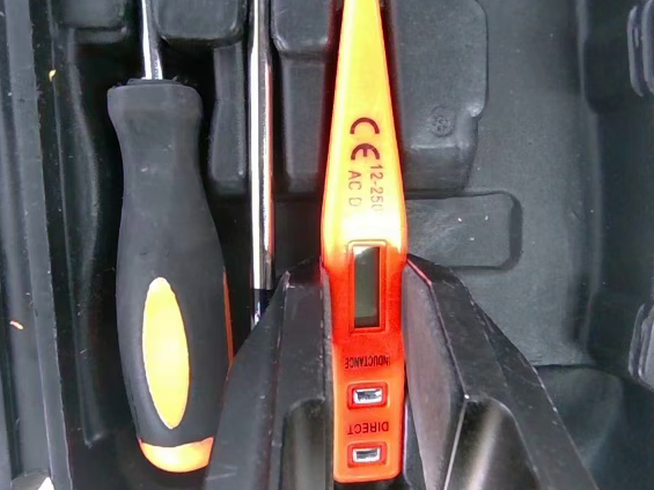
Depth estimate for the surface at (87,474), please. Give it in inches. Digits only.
3.7
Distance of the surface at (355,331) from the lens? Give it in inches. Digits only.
3.7
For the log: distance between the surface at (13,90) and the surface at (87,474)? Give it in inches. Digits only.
3.1
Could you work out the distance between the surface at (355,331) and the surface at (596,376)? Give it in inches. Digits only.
2.6
